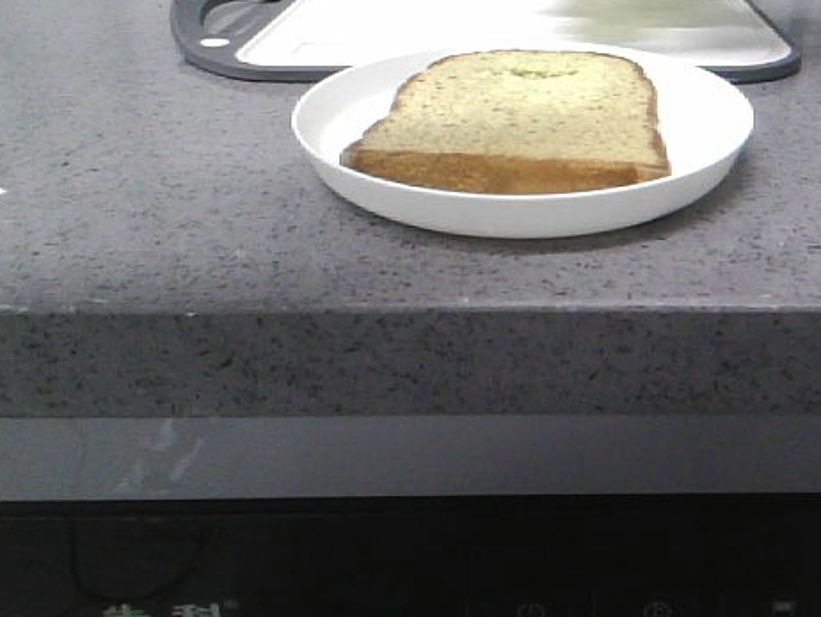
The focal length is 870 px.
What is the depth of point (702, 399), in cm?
27.1
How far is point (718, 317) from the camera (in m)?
0.259
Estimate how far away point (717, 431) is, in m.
0.302
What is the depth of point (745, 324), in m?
0.260
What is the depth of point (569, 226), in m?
0.283
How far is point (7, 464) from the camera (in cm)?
30.3
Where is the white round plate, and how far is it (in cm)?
(706, 127), 37.7 cm
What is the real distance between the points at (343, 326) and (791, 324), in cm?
13.3
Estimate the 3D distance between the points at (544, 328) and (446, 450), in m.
0.073
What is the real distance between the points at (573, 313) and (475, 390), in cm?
4.0
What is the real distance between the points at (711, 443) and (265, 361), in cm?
15.3
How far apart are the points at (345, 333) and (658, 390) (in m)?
0.097
